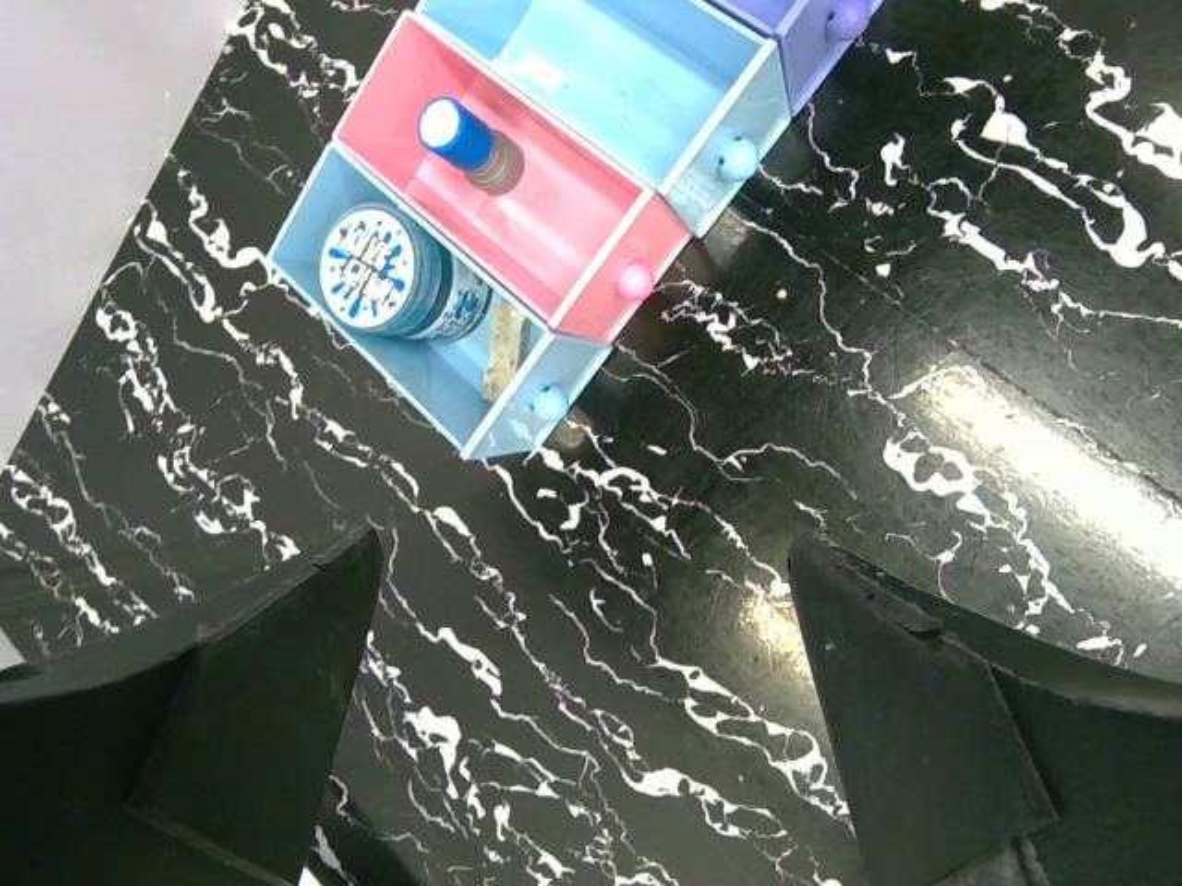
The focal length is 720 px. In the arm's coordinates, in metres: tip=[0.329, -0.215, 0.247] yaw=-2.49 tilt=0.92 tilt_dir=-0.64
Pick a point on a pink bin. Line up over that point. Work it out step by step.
Pink bin: at (577, 240)
Where the gripper would land: (743, 491)
Error right in the picture ≈ -0.091 m
Error up in the picture ≈ 0.135 m
Picture right, in the arm's axes = (cos(yaw), sin(yaw)) = (cos(-2.49), sin(-2.49)) = (-0.795, -0.606)
Picture up, in the arm's axes = (-sin(yaw), cos(yaw)) = (0.606, -0.795)
Move = error right × picture right + error up × picture up = -0.091 × (-0.795, -0.606) + 0.135 × (0.606, -0.795) = (0.154, -0.052) m
Target = tip + move = (0.329, -0.215) + (0.154, -0.052) = (0.483, -0.267) m
Distance to move = √(0.154² + (-0.052)²) = 0.163 m
Lined up already (within 0.02 m)? 0.163 ≥ 0.02, so no
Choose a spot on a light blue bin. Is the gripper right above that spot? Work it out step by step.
Light blue bin: at (436, 377)
Where the gripper would land: (743, 491)
Error right in the picture ≈ -0.162 m
Error up in the picture ≈ 0.058 m
Picture right, in the arm's axes = (cos(yaw), sin(yaw)) = (cos(-2.49), sin(-2.49)) = (-0.795, -0.606)
Picture up, in the arm's axes = (-sin(yaw), cos(yaw)) = (0.606, -0.795)
Move = error right × picture right + error up × picture up = -0.162 × (-0.795, -0.606) + 0.058 × (0.606, -0.795) = (0.164, 0.052) m
Target = tip + move = (0.329, -0.215) + (0.164, 0.052) = (0.493, -0.163) m
Distance to move = √(0.164² + 0.052²) = 0.172 m
Lined up (within 0.02 m)? 0.172 ≥ 0.02, so no
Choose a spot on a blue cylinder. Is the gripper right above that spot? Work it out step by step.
Blue cylinder: at (453, 133)
Where the gripper would land: (743, 491)
Error right in the picture ≈ -0.131 m
Error up in the picture ≈ 0.173 m
Picture right, in the arm's axes = (cos(yaw), sin(yaw)) = (cos(-2.49), sin(-2.49)) = (-0.795, -0.606)
Picture up, in the arm's axes = (-sin(yaw), cos(yaw)) = (0.606, -0.795)
Move = error right × picture right + error up × picture up = -0.131 × (-0.795, -0.606) + 0.173 × (0.606, -0.795) = (0.209, -0.058) m
Target = tip + move = (0.329, -0.215) + (0.209, -0.058) = (0.538, -0.273) m
Distance to move = √(0.209² + (-0.058)²) = 0.217 m
Lined up (within 0.02 m)? 0.217 ≥ 0.02, so no
